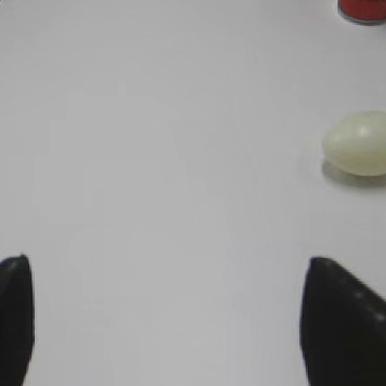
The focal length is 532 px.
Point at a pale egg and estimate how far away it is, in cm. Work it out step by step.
Pixel: (365, 142)
Edges: (366, 111), (366, 177)
Span in the image = 177 - 111 = 66 px
True span: about 4.5 cm
Distance = focal length * true span / span in the image = 532 * 4.5 / 66 = 36.3 cm
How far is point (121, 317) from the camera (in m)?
0.337
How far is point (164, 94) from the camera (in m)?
0.454
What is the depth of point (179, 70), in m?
0.471
